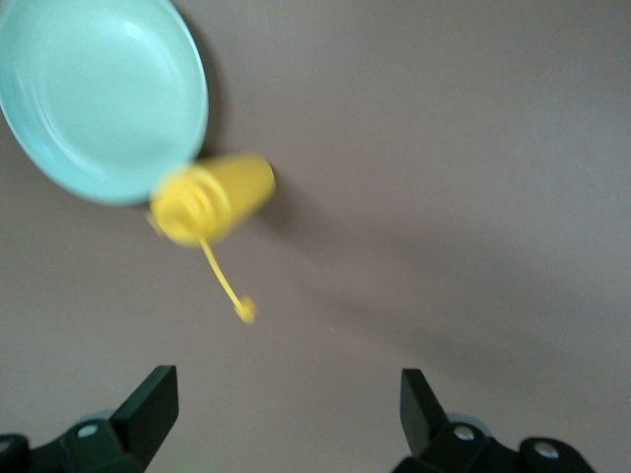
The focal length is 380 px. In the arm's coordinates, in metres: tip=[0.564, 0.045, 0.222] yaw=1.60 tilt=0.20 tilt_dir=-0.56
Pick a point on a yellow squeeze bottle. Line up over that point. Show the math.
Yellow squeeze bottle: at (207, 197)
Where the gripper would land: (330, 235)
Offset right in the picture ≈ -0.060 m
Offset up in the picture ≈ 0.065 m
Picture right, in the arm's axes = (cos(yaw), sin(yaw)) = (cos(1.60), sin(1.60)) = (-0.029, 1.000)
Picture up, in the arm's axes = (-sin(yaw), cos(yaw)) = (-1.000, -0.029)
Move = offset right × picture right + offset up × picture up = -0.060 × (-0.029, 1.000) + 0.065 × (-1.000, -0.029) = (-0.063, -0.062) m
Goal = tip + move = (0.564, 0.045) + (-0.063, -0.062) = (0.501, -0.017) m
Length of the move = √((-0.063)² + (-0.062)²) = 0.088 m
Already lined up (within 0.02 m)? 0.088 ≥ 0.02, so no
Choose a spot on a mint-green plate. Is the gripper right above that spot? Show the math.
Mint-green plate: at (104, 94)
Where the gripper would land: (330, 235)
Offset right in the picture ≈ -0.209 m
Offset up in the picture ≈ 0.136 m
Picture right, in the arm's axes = (cos(yaw), sin(yaw)) = (cos(1.60), sin(1.60)) = (-0.029, 1.000)
Picture up, in the arm's axes = (-sin(yaw), cos(yaw)) = (-1.000, -0.029)
Move = offset right × picture right + offset up × picture up = -0.209 × (-0.029, 1.000) + 0.136 × (-1.000, -0.029) = (-0.130, -0.213) m
Goal = tip + move = (0.564, 0.045) + (-0.130, -0.213) = (0.434, -0.168) m
Length of the move = √((-0.130)² + (-0.213)²) = 0.250 m
Lined up (within 0.02 m)? 0.250 ≥ 0.02, so no
